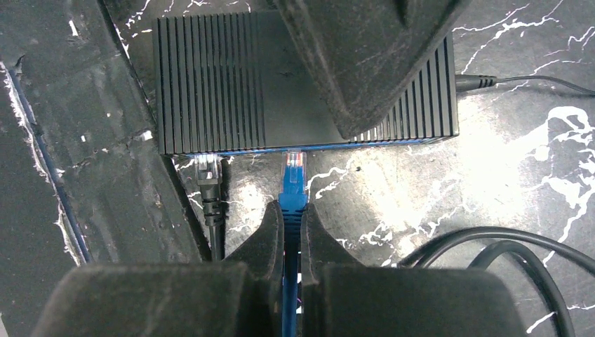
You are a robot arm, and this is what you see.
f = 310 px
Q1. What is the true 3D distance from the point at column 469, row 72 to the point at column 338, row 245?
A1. 131 millimeters

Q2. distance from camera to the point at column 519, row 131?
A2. 162 millimeters

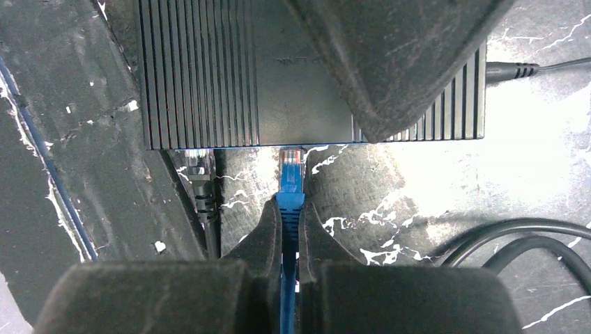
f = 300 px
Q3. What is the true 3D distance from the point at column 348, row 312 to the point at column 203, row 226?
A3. 140 millimeters

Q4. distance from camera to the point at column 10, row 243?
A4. 172 millimeters

